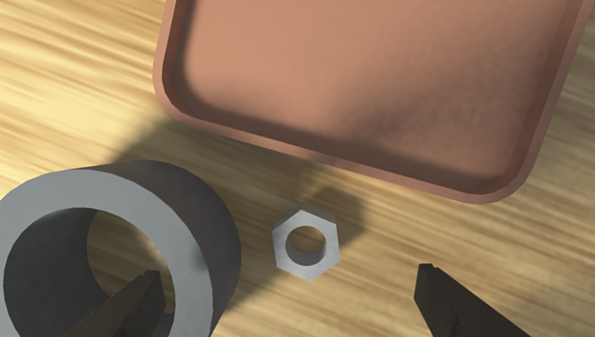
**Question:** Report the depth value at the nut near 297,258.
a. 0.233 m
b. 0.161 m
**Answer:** b

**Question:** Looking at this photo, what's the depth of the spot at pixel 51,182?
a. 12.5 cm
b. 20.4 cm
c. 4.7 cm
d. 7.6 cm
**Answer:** a

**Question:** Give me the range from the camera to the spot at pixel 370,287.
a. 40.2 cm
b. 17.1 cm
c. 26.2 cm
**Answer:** b

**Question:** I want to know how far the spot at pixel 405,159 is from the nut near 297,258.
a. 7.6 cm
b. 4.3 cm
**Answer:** a

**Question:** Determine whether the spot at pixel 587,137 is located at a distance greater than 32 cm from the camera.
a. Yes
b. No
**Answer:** b

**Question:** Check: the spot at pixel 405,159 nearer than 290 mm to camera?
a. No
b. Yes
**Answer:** b

